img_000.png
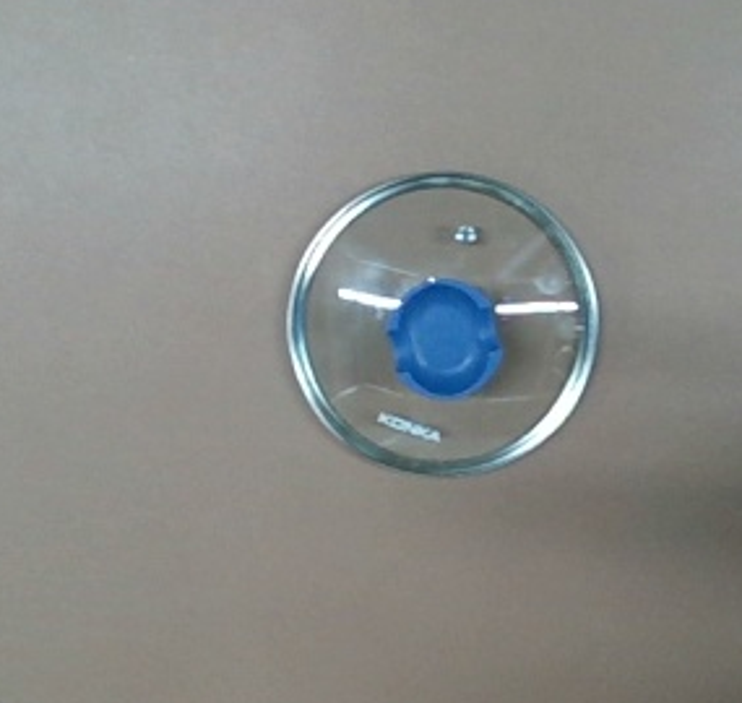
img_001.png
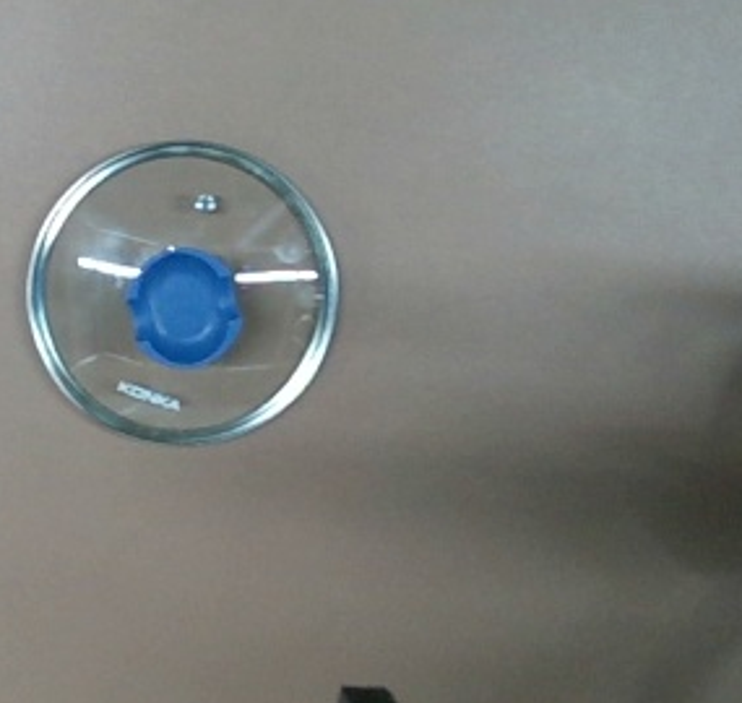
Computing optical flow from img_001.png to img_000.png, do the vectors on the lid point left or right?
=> right
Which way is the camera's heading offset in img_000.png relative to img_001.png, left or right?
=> left
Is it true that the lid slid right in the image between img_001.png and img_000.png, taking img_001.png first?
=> yes
